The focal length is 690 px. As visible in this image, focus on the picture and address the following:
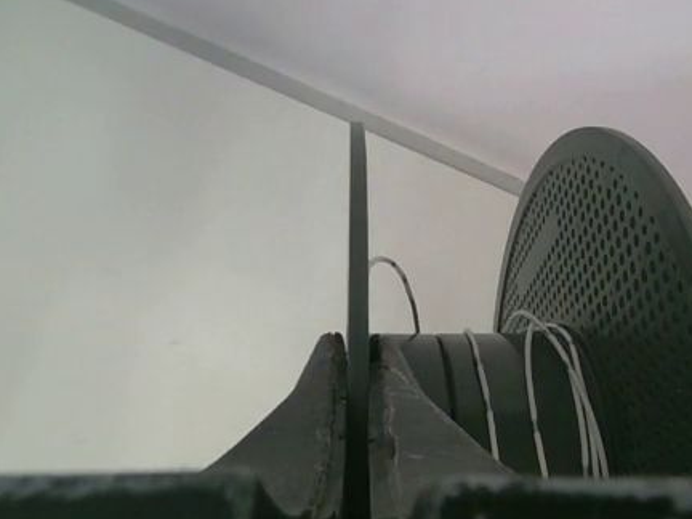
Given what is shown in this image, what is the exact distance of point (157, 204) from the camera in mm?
545

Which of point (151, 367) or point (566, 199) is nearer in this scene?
point (566, 199)

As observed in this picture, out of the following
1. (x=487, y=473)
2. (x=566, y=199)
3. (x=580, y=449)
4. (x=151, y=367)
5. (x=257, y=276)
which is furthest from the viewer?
(x=257, y=276)

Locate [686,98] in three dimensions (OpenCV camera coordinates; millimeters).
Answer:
(289, -137, 575)

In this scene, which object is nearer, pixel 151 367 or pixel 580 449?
pixel 580 449

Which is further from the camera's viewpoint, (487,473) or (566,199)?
(566,199)

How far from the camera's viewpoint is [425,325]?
59.1cm

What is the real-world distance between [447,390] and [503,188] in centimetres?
54.6

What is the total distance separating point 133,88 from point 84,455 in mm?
297

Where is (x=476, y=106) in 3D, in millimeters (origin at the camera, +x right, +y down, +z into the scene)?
(122, -142, 639)

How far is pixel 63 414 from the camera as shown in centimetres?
46.0

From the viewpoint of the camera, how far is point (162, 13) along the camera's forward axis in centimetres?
62.2

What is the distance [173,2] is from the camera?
1.999ft

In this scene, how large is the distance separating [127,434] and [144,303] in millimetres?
96

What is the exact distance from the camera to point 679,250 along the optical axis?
137 millimetres

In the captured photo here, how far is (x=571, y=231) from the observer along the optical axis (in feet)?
0.645

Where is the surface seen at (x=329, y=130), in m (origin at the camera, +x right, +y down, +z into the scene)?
(-0.015, -0.118, 0.636)

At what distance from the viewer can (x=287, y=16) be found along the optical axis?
23.47 inches

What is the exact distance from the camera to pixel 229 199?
1.871 feet

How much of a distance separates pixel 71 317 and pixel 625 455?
16.50 inches

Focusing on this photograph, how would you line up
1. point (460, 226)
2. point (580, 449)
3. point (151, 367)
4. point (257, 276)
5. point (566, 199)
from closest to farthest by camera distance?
point (580, 449) → point (566, 199) → point (151, 367) → point (257, 276) → point (460, 226)

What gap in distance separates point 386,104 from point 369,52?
64 mm

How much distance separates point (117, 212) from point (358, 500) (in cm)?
48.2
